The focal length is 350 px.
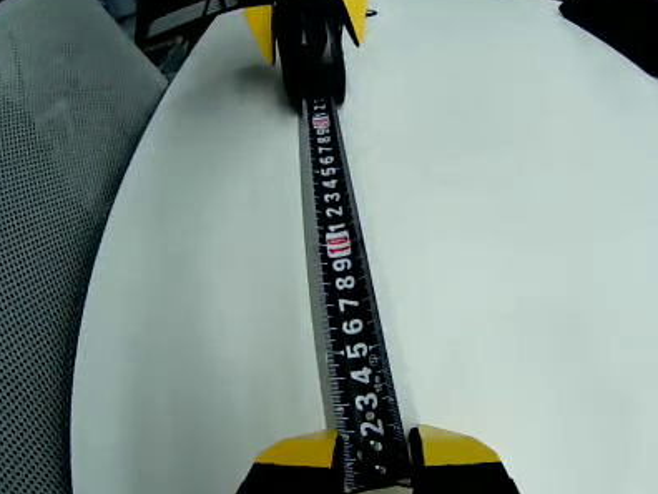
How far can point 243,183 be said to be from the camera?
21.2 centimetres

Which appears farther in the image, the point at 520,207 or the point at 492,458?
the point at 520,207

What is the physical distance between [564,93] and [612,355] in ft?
0.799

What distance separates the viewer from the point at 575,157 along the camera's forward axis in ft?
0.645

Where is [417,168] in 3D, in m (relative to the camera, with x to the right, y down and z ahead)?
(0.052, -0.047, 0.201)

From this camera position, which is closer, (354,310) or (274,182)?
(354,310)

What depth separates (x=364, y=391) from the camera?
12.2cm

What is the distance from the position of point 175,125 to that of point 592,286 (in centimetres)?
32.0

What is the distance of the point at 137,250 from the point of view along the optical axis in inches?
7.60

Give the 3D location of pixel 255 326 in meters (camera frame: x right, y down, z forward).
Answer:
(-0.034, 0.036, 0.155)

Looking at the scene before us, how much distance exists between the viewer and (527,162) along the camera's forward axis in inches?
7.74

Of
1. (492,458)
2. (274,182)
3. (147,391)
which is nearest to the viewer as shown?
(492,458)

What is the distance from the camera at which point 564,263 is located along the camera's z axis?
0.152 m

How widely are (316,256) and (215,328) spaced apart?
0.059 m

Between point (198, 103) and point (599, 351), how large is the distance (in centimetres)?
34.3

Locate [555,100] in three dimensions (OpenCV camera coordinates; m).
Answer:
(0.191, -0.131, 0.240)

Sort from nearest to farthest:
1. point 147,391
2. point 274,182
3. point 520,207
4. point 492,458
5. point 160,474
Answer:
point 492,458
point 160,474
point 147,391
point 520,207
point 274,182

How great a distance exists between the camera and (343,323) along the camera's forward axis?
13.9 cm

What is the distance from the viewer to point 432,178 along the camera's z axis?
0.195 metres

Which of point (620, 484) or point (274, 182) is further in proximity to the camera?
point (274, 182)

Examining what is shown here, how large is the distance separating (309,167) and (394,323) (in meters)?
0.098

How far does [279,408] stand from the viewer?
0.435ft
